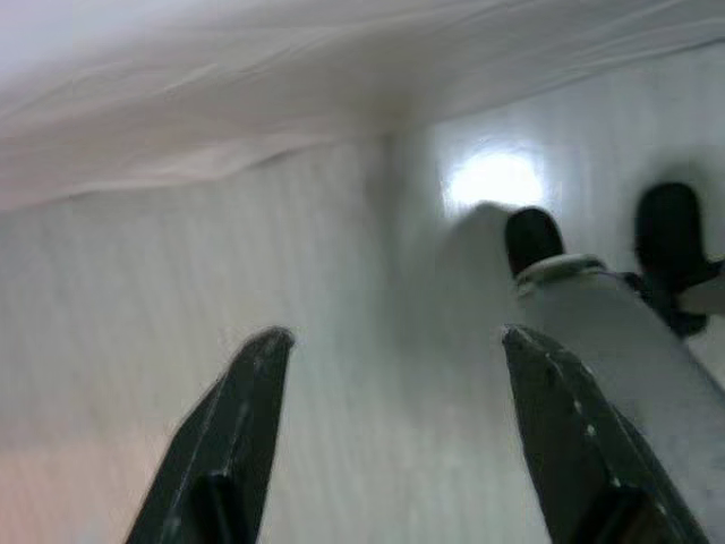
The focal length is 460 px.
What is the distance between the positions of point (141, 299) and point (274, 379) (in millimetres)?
690

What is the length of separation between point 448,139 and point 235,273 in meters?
0.342

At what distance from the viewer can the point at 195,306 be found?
67.9 centimetres

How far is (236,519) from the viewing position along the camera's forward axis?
0.072 metres

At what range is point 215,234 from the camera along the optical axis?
0.651 m

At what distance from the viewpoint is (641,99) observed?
0.534m

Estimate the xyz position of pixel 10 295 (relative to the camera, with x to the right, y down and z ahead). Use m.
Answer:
(-0.599, 0.042, 0.774)

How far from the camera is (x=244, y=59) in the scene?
240 mm

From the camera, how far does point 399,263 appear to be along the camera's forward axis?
61.1cm

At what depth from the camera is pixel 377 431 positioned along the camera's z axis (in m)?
0.663

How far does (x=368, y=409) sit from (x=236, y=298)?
0.813ft

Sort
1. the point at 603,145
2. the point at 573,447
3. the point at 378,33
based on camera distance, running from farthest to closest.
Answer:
the point at 603,145
the point at 378,33
the point at 573,447

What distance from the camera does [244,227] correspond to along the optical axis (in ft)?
2.102

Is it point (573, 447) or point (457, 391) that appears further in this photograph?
point (457, 391)

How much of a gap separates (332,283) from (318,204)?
0.109 m

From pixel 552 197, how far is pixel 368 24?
407 mm

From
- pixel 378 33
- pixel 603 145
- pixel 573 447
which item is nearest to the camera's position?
pixel 573 447

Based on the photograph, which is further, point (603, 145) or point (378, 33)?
point (603, 145)

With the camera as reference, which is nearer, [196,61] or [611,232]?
[196,61]

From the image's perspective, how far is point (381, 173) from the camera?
59.6 cm

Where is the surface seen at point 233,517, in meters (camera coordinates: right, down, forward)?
(-0.020, 0.038, 0.071)

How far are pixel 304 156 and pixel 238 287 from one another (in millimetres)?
206

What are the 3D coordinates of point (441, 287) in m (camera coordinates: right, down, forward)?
(0.098, 0.022, 0.607)
